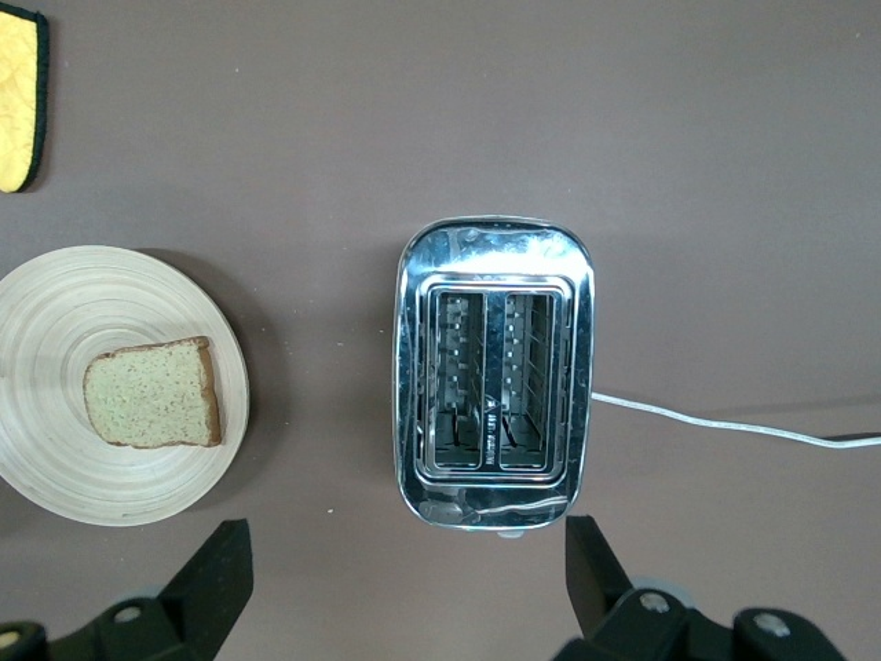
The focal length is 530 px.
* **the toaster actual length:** 25.0 cm.
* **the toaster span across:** 15.5 cm.
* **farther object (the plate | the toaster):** The plate.
